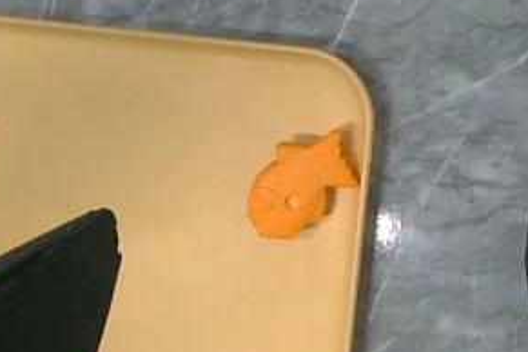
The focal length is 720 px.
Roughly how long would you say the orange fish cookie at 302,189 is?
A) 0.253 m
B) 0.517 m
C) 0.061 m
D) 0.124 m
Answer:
C
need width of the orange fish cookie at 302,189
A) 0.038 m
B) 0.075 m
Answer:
A
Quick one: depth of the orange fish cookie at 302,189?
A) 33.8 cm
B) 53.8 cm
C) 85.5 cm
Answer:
A
